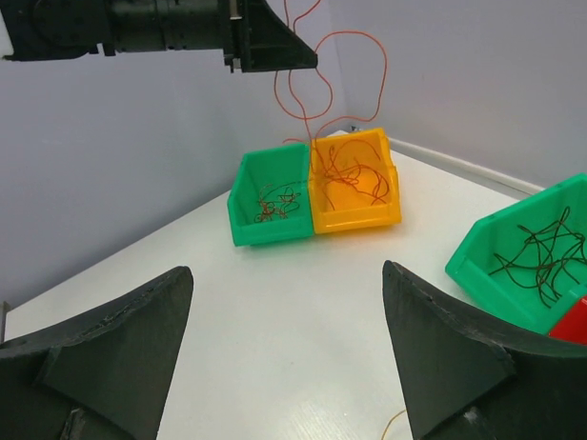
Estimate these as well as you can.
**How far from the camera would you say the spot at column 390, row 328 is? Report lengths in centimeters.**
13.8

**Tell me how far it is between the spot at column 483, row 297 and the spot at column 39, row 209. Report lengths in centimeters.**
64.3

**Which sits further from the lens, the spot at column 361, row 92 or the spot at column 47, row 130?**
spot at column 361, row 92

